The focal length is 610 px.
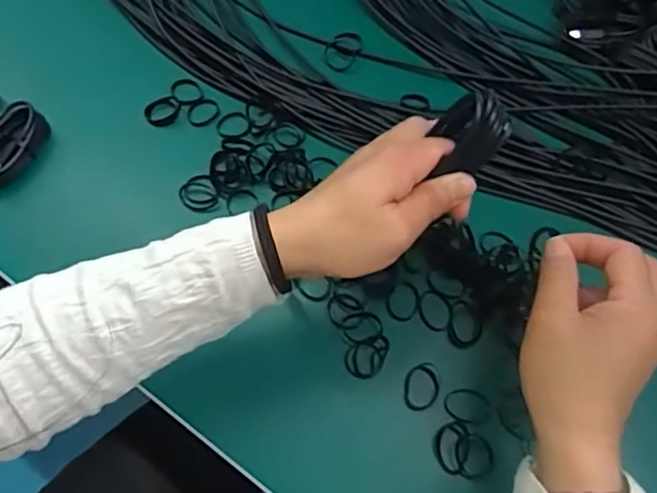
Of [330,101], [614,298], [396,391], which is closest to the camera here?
[614,298]

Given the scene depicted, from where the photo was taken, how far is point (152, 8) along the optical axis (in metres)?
0.538

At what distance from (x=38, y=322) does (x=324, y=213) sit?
0.510 feet

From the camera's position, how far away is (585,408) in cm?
28.8

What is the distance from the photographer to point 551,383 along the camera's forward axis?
0.296 m

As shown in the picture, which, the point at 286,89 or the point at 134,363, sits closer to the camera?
the point at 134,363

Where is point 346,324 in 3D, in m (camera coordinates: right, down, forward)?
(0.013, 0.054, 0.421)

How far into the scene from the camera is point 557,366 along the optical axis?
29.6 centimetres

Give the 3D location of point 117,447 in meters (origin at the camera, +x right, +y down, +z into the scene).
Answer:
(-0.193, 0.183, 0.556)

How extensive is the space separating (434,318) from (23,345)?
255mm

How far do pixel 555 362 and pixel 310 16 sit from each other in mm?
478

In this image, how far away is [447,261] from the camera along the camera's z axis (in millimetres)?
438

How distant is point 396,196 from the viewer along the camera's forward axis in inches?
12.27

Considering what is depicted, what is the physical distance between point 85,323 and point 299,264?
11.3 centimetres

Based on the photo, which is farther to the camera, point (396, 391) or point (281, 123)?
point (281, 123)

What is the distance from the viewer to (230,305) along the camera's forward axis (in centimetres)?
32.3

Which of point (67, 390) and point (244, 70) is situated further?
point (244, 70)

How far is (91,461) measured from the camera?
0.547 metres

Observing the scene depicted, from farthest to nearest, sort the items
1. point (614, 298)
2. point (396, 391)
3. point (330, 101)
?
point (330, 101), point (396, 391), point (614, 298)

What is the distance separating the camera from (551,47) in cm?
51.0

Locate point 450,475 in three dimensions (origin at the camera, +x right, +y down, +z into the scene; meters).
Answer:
(0.076, 0.142, 0.378)

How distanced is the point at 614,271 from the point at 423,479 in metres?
0.171

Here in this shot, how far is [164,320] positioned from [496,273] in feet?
0.775
